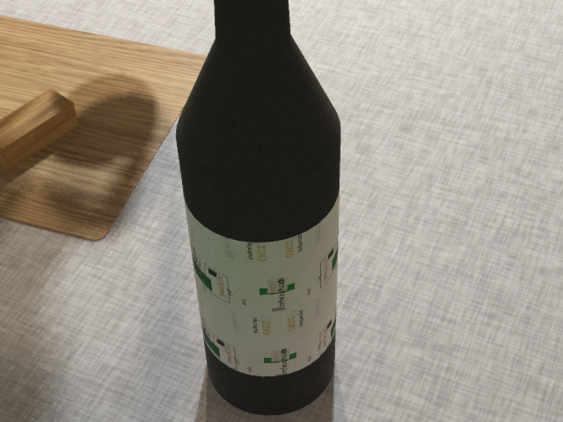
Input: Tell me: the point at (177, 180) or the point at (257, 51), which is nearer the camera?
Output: point at (257, 51)
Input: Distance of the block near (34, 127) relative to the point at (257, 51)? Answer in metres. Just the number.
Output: 0.344
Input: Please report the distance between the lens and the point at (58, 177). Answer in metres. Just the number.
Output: 0.703
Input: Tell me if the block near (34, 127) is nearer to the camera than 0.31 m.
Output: no
